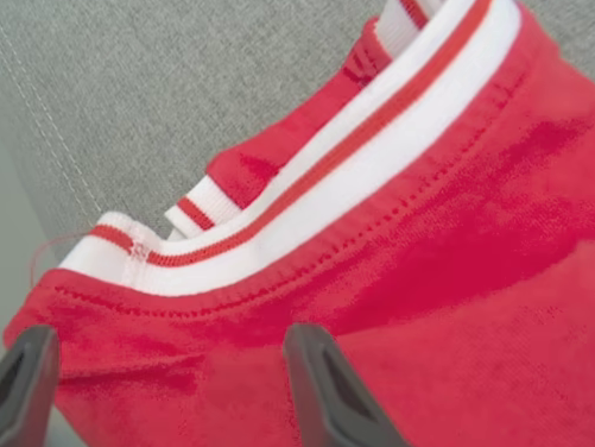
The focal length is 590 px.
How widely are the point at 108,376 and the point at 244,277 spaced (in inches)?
1.57

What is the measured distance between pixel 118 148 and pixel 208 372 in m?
0.111

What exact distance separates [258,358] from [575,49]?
4.72 inches

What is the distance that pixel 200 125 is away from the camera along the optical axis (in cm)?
20.1

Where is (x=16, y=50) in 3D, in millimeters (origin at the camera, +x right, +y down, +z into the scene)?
(-119, -76, 240)

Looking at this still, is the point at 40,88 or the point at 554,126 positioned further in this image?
the point at 40,88

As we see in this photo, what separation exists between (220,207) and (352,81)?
4.8 cm

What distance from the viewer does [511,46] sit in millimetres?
129

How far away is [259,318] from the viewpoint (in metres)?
0.128

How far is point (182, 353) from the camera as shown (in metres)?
0.131

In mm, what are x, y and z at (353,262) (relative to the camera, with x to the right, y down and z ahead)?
(11, 8, 124)

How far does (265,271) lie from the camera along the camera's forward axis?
0.414 feet

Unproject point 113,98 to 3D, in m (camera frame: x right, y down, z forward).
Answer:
(-0.068, -0.048, 0.218)

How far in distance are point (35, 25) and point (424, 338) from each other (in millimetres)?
208

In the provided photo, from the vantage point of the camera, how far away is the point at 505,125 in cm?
12.8

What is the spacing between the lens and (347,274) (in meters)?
0.126

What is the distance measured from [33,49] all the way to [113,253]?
15.4 cm

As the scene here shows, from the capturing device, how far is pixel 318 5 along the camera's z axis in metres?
0.204

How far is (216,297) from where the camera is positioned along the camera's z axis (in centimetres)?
12.8
